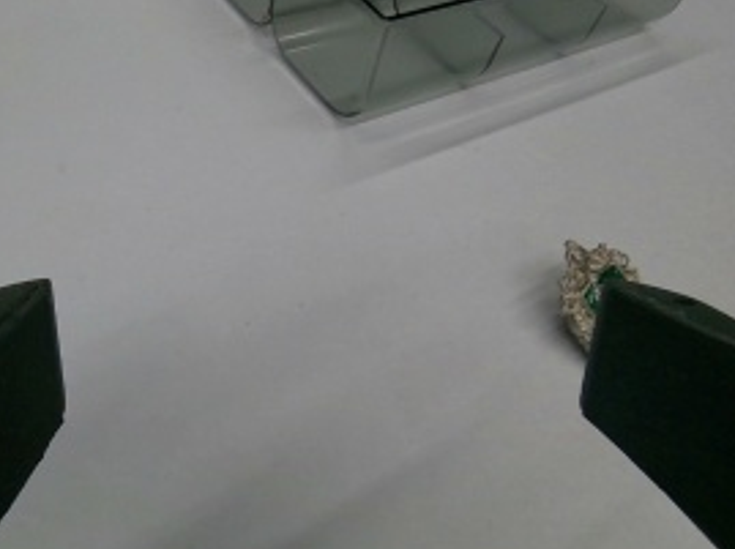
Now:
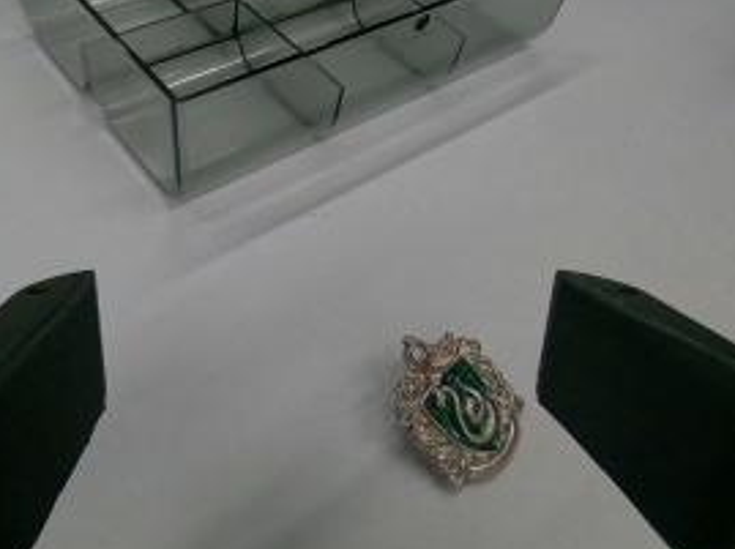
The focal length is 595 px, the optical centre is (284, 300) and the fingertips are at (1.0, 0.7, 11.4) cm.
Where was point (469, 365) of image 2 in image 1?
[619, 272]
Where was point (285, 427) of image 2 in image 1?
[455, 309]
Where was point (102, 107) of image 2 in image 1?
[278, 39]
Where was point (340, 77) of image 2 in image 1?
[501, 27]
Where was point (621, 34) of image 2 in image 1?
[731, 28]
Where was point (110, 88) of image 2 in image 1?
[294, 20]
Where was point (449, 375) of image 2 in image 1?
[604, 276]
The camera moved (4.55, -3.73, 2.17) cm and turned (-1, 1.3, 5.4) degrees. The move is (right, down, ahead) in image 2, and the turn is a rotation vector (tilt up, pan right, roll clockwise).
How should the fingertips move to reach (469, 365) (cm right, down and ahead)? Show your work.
Same point in image 1: (619, 272)
Lens distortion: small
Corrected for the turn = (619, 272) rotated by (1, -1.3, -5.4) degrees = (597, 232)
Parallax in y = 232 - 365 = -133 px
Pixels from centre = 232 - 300 = -68 px
Depth = (focal length × move down - pixels from centre × move ahead) / parallax = (595 × (-3.73) - (-68) × 2.17) / (-133) = (-2219.35 - (-147.56)) / (-133) = -2071.79 / (-133) = 15.6 cm
Right of the camera = (x - centre x) × depth / focal length = (469 - 284) × 15.6 / 595 = 4.9 cm
Down from the camera = (y - centre y) × depth / focal length = (365 - 300) × 15.6 / 595 = 1.7 cm
From the fingertips = (right, down, depth) - fingertips = (4.9, 1.7, 15.6) - (1.0, 0.7, 11.4) = (3.9, 1.0, 4.2) cm
If I closed now, would that point be between the fingertips? no
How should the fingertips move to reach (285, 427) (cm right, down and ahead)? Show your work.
Same point in image 1: (455, 309)
Lens distortion: small
Corrected for the turn = (455, 309) rotated by (1, -1.3, -5.4) degrees = (440, 283)
Parallax in x = 440 - 285 = 155 px
Pixels from centre = 440 - 284 = 156 px
Depth = (focal length × move right - pixels from centre × move ahead) / parallax = (595 × 4.55 - 156 × 2.17) / 155 = (2707.25 - 338.52) / 155 = 2368.73 / 155 = 15.3 cm
Right of the camera = (x - centre x) × depth / focal length = (285 - 284) × 15.3 / 595 = 0.0 cm
Down from the camera = (y - centre y) × depth / focal length = (427 - 300) × 15.3 / 595 = 3.3 cm
From the fingertips = (right, down, depth) - fingertips = (0.0, 3.3, 15.3) - (1.0, 0.7, 11.4) = (-1.0, 2.6, 3.9) cm
If I closed now, would that point be between the fingertips? no
